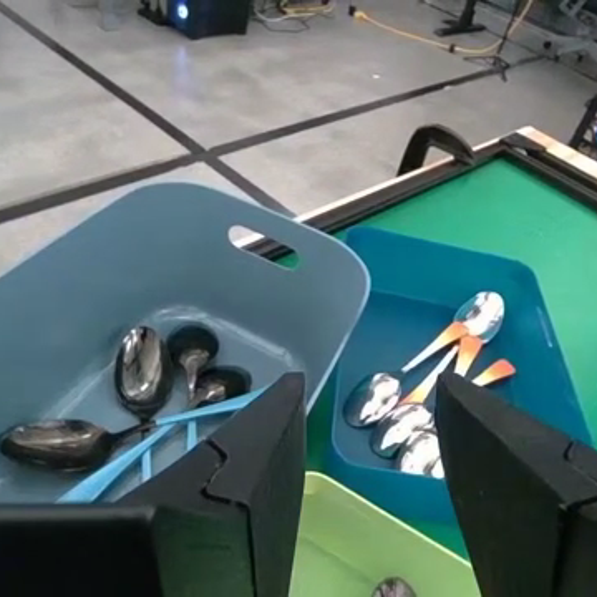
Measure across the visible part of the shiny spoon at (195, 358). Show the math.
Actual size ≈ 3.1 cm
Endpoints: (180, 366), (218, 349)
Apparent size = √((218 - 180)² + (366 - 349)²) = 42 px
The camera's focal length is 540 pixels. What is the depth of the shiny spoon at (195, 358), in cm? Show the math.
Depth = focal length × actual size / apparent size = 540 × 3.1 / 42 = 39.9 cm
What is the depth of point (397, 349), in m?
0.494
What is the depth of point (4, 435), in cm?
32.7
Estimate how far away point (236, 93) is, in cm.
259.4
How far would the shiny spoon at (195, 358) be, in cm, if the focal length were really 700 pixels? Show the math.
Depth = focal length × actual size / apparent size = 700 × 3.1 / 42 = 51.7 cm
